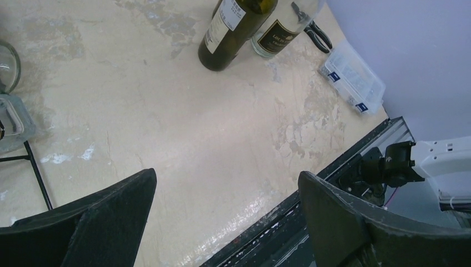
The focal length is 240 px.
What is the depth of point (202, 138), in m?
0.46
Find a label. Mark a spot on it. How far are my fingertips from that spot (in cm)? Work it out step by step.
Where the fingertips would meet: at (226, 174), depth ≈ 14.8 cm
Label: at (277, 38), depth ≈ 51.5 cm
Forward = object depth − fingertip depth = 51.5 − 14.8 = 36.7 cm
Right of the fingertips ≈ 9.1 cm
Down from the fingertips ≈ -23.1 cm
Total distance = √(forward² + right² + down²) = √(36.7² + 9.1² + (-23.1)²) = 44.3 cm
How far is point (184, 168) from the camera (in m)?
0.43
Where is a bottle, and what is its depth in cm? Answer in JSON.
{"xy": [241, 15], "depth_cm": 36.0}
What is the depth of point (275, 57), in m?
0.61
